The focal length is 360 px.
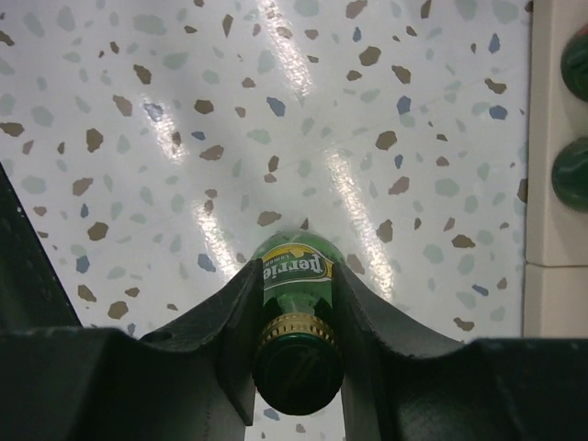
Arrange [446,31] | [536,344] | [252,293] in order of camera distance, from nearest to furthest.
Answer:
[536,344]
[252,293]
[446,31]

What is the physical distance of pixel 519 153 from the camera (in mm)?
308

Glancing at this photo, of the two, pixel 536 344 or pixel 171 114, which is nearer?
pixel 536 344

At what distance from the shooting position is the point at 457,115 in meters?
0.31

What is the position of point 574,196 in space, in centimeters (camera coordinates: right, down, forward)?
(20.4, -2.2, 26.6)

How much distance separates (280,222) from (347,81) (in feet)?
0.43

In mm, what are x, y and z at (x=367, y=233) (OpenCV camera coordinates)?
(57, 7, 313)

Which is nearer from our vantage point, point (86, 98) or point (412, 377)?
point (412, 377)

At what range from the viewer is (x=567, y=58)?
270 millimetres

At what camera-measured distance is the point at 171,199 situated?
1.011ft

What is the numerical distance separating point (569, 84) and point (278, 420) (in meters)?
0.37

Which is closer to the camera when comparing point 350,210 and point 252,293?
point 252,293

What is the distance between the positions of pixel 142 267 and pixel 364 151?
8.49 inches

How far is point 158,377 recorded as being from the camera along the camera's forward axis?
0.159ft

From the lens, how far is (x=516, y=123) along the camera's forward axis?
1.005ft

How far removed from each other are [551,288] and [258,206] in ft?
0.82

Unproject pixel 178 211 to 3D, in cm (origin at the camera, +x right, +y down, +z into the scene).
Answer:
(-10.5, -1.2, 30.9)

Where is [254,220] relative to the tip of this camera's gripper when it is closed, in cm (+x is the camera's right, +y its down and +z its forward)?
(-3.8, -2.3, 16.1)

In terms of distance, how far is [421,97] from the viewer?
0.30m

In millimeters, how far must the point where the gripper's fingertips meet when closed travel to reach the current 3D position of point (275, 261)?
28

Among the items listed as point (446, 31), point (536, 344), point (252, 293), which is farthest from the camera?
point (446, 31)

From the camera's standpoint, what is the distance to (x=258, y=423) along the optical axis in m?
0.33

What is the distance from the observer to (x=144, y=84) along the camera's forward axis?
11.83 inches

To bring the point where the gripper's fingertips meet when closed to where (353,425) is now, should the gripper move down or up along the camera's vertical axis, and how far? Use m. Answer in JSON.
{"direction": "down", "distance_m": 0.036}

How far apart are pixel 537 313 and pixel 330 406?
0.20 meters

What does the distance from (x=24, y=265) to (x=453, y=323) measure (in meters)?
0.38

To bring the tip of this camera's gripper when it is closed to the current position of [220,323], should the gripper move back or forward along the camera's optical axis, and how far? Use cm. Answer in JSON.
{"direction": "back", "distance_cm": 6.6}
